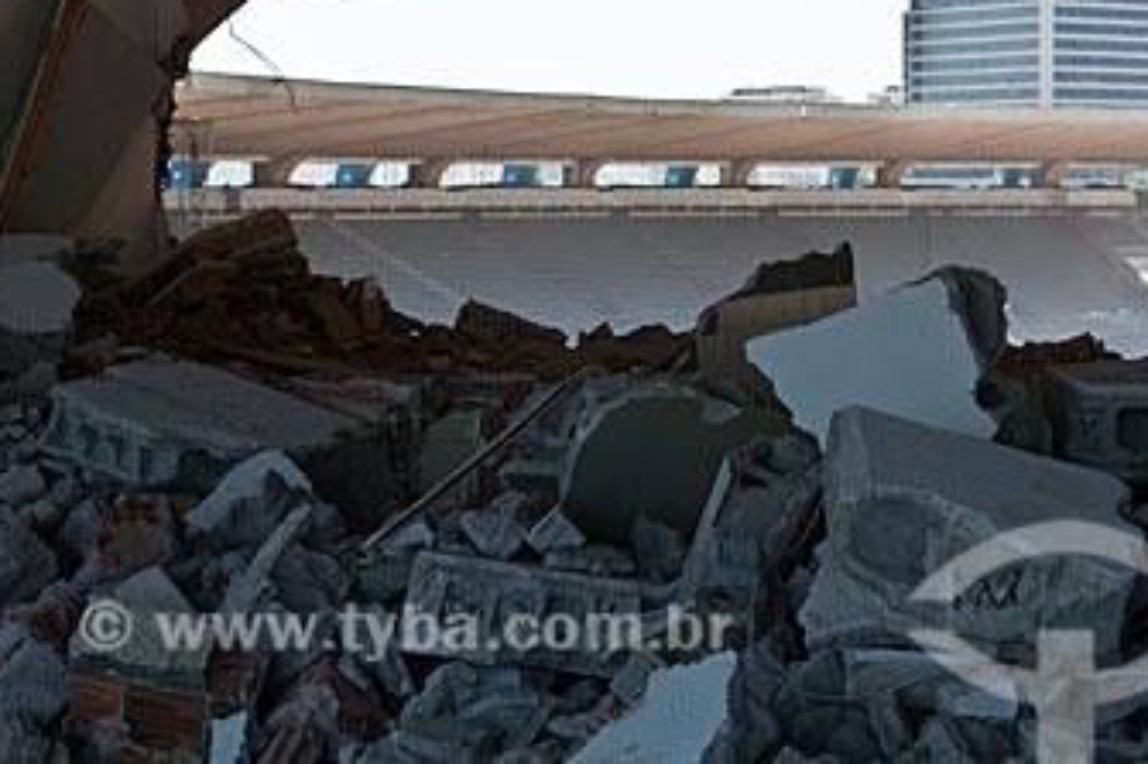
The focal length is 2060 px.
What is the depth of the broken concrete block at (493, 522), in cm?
643.0
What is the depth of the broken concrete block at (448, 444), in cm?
818.8
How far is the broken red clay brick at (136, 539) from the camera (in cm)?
695.7
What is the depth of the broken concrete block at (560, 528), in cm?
633.4
